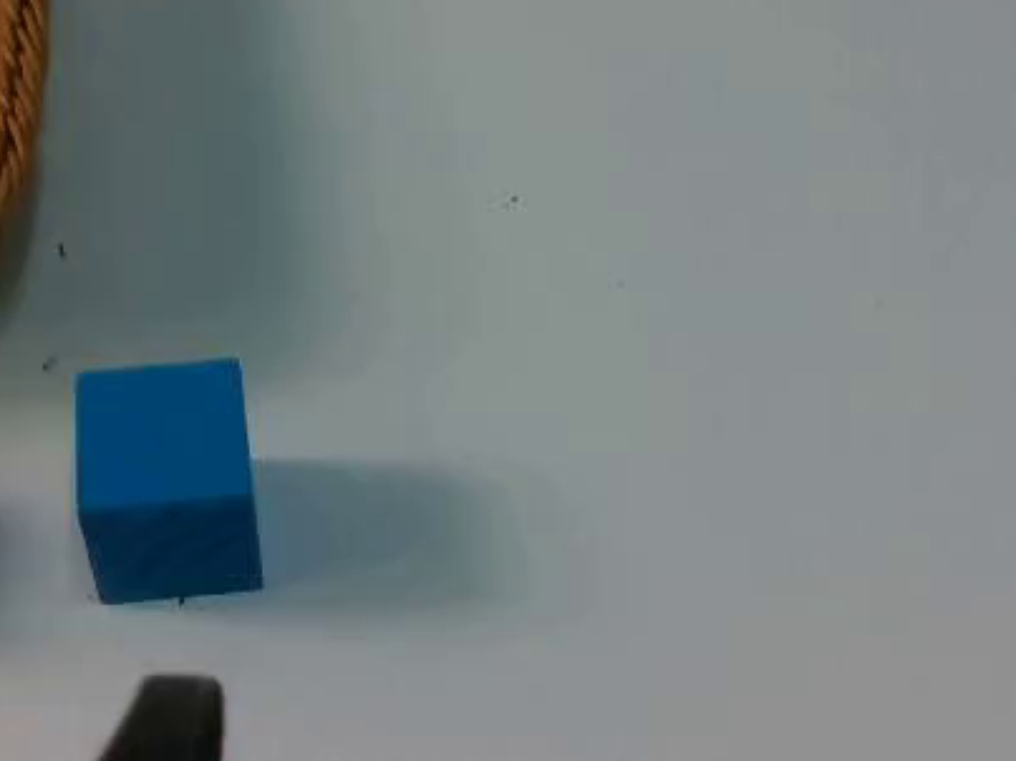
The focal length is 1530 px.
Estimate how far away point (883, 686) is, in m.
0.428
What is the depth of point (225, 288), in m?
0.537
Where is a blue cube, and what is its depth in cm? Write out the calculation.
Location: (165, 452)
Edge pixels: (152, 366), (175, 596)
Size in pixels = √((175 - 152)² + (596 - 366)²) = 231 px
Real size ≈ 6.8 cm
Distance = focal length · real size / size in pixels = 1530 · 6.8 / 231 = 45.0 cm
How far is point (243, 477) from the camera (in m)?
0.422
